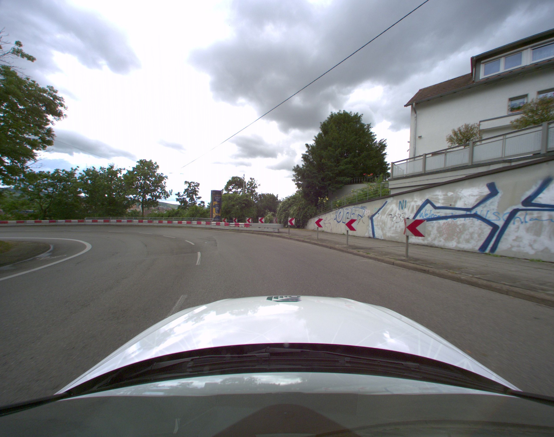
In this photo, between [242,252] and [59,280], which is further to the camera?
[242,252]

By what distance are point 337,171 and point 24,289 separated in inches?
722

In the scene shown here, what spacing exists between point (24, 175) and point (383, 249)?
71.5 feet

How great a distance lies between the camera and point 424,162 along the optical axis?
10.4m

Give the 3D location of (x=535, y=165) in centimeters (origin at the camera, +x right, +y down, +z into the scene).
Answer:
(787, -157, 641)

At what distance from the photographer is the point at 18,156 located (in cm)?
1053

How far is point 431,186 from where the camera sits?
9.33m

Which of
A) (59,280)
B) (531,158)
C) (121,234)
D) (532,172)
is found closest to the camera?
(59,280)

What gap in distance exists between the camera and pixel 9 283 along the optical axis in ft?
19.3

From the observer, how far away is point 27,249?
40.8 ft

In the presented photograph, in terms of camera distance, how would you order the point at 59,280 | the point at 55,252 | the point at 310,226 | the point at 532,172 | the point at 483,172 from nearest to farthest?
the point at 59,280 → the point at 532,172 → the point at 483,172 → the point at 55,252 → the point at 310,226

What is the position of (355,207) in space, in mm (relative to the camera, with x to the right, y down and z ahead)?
(5101, -628, 14085)

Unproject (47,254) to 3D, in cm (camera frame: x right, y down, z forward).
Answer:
(-1286, 204, 1145)

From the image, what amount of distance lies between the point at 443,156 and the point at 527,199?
12.7 feet

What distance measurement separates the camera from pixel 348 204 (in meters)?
15.6

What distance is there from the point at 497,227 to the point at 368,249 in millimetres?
4147

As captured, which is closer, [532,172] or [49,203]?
[532,172]

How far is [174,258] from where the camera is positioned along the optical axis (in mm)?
8576

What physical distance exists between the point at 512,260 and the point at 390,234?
199 inches

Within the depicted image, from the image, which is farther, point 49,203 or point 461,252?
point 49,203

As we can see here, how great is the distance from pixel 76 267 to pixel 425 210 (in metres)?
14.4

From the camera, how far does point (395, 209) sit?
11.1 metres

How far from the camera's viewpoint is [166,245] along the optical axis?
12.8 metres
